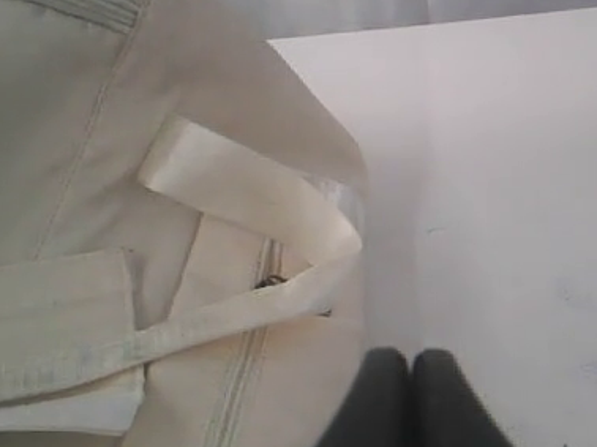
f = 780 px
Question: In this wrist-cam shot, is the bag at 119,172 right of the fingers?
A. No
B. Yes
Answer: A

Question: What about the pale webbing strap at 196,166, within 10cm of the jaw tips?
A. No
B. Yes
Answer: A

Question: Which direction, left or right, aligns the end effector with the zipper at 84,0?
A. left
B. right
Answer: A

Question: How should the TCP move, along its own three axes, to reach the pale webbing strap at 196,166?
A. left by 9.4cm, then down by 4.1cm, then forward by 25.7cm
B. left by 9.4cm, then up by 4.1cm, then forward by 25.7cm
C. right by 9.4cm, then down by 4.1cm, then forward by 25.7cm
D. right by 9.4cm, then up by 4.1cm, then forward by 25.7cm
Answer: A

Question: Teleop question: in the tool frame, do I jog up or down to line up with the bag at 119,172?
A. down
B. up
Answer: A

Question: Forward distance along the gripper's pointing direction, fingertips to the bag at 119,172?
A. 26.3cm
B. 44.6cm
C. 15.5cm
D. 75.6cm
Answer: A

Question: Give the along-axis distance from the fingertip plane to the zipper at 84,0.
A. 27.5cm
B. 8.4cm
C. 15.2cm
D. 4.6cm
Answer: A

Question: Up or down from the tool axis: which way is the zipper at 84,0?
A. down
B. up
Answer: B

